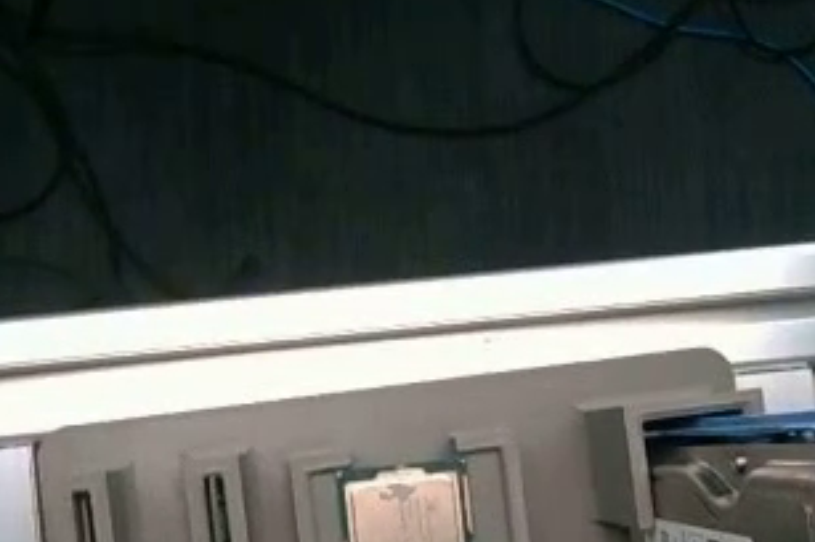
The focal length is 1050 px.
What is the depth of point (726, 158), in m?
1.173
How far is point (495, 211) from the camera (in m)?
1.160
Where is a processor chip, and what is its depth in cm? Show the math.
Position in the image: (407, 511)
Endpoints: (347, 537), (468, 525)
Span in pixels = √((468 − 347)² + (537 − 525)²) = 122 px
True span ≈ 3.5 cm
Distance from the camera = focal length × true span / span in pixels = 1050 × 3.5 / 122 = 30.1 cm
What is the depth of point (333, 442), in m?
0.307
